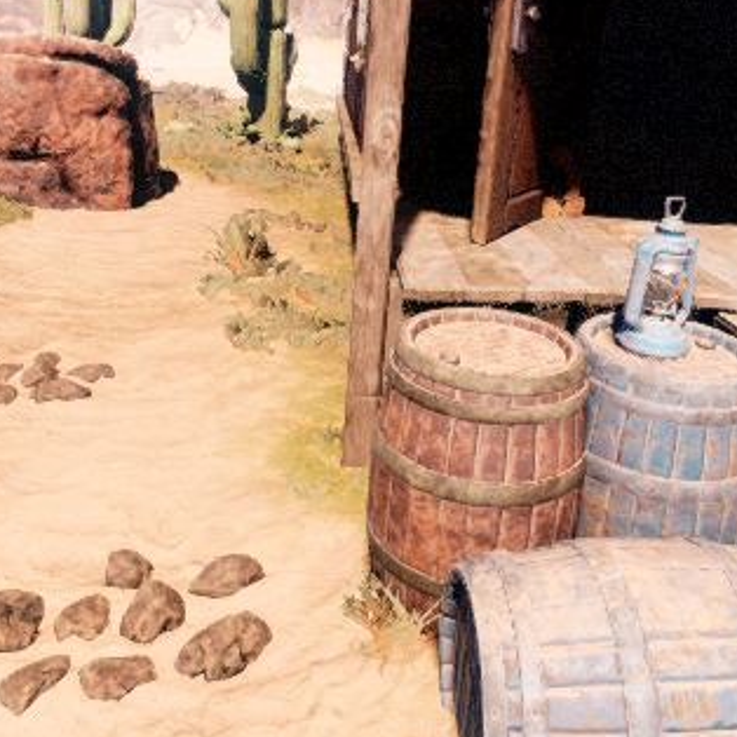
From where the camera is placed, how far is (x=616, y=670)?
5.92 ft

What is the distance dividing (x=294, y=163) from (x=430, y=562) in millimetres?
9043

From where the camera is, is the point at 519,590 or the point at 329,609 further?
the point at 329,609

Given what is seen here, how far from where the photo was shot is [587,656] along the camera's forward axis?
1.82m

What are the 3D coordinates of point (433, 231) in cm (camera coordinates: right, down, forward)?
(35, -73, 383)

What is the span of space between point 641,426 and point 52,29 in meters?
13.0

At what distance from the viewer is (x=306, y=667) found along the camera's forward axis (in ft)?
7.98

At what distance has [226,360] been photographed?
14.4ft

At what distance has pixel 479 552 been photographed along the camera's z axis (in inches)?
92.0

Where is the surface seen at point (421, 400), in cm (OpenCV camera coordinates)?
(17, 8, 227)

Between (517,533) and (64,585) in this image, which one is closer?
(517,533)

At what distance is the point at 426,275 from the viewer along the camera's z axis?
3118 mm

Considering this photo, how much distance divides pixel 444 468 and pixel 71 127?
233 inches

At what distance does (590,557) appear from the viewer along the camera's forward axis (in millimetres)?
2013

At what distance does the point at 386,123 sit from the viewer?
282 cm

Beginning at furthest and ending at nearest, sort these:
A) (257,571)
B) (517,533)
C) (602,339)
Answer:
1. (257,571)
2. (602,339)
3. (517,533)

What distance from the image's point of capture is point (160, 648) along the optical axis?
8.16ft

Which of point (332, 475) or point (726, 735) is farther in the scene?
point (332, 475)

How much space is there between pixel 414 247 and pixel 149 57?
24572mm

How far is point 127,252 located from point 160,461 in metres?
3.21

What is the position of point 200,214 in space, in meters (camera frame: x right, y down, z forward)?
(-1.63, -1.56, 7.43)

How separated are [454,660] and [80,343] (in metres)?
2.96

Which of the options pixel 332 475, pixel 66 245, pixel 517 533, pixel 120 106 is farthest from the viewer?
pixel 120 106
